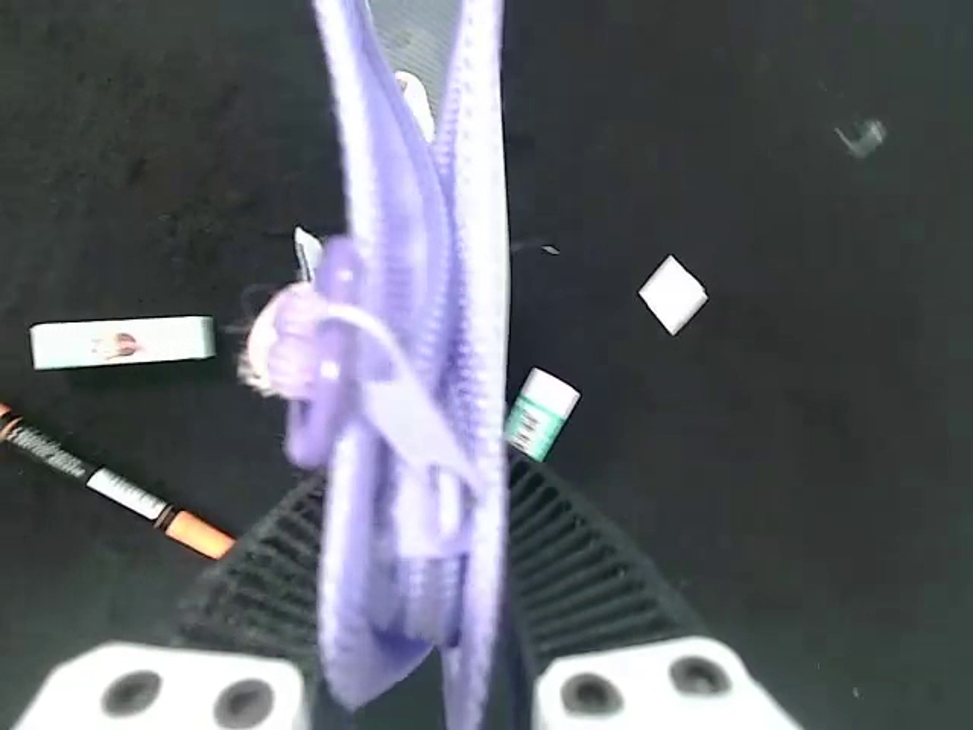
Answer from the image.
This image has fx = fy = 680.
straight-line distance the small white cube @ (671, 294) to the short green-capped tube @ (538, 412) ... 8.4 centimeters
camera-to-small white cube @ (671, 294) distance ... 31.1 centimeters
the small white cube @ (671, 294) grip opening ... 2.7 centimeters
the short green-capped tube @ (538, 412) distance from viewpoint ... 28.9 centimeters
